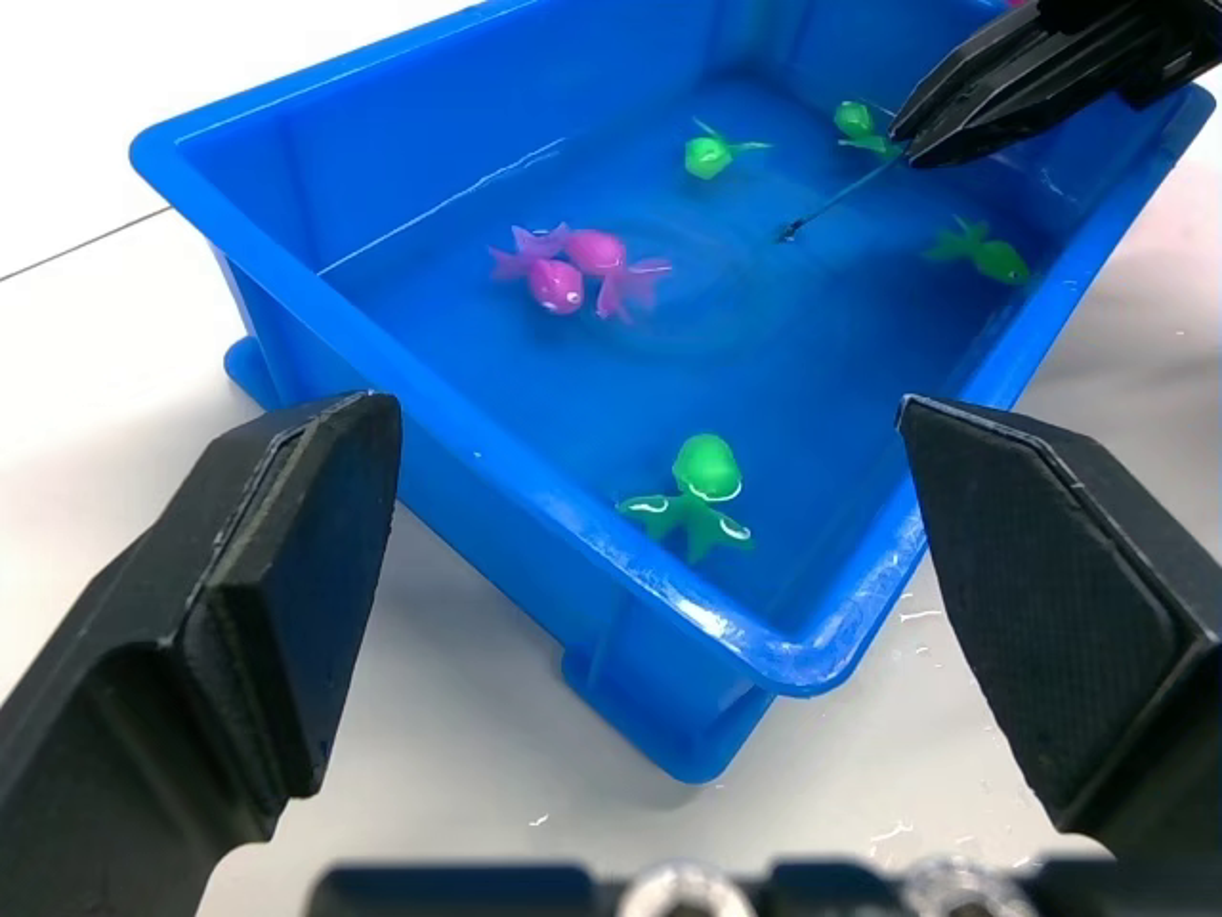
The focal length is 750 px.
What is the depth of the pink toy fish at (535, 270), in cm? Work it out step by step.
Real size ≈ 2.8 cm
Edges: (493, 274), (575, 268)
Apparent size = √((575 − 493)² + (274 − 268)²) = 82 px
Distance = focal length × real size / apparent size = 750 × 2.8 / 82 = 25.6 cm
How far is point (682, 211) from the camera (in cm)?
28.0
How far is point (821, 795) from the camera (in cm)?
18.6
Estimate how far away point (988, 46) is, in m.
0.229
